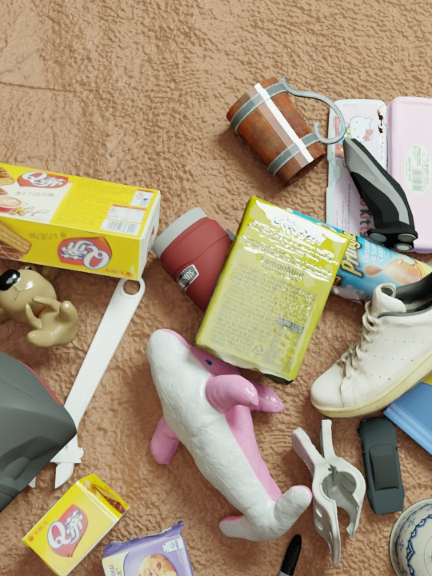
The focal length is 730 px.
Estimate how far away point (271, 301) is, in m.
0.783
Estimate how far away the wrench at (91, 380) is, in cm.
86.8
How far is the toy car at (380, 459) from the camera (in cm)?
86.6
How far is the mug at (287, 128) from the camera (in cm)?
90.2
